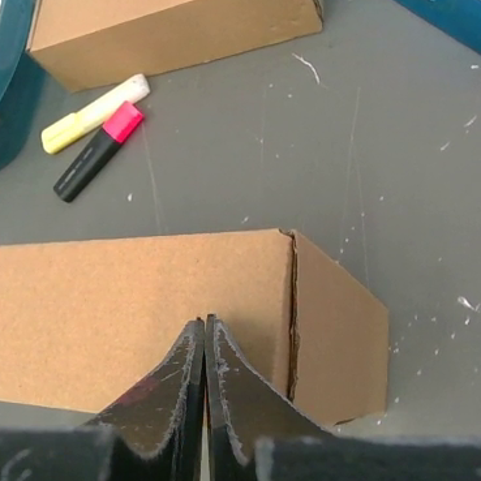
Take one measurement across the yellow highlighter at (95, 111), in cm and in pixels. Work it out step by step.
True size ≈ 11.8 cm
Endpoints: (43, 145), (146, 80)
Size in the image = √((146 − 43)² + (145 − 80)²) = 122 px
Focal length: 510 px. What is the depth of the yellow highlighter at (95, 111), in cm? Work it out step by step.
Distance = focal length × true size ÷ size in the image = 510 × 11.8 ÷ 122 = 49.3 cm
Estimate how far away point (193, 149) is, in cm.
42.4
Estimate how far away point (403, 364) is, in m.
0.30
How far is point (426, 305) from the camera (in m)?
0.31
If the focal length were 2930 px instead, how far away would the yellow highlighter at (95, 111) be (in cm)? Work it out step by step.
Distance = focal length × true size ÷ size in the image = 2930 × 11.8 ÷ 122 = 283.4 cm
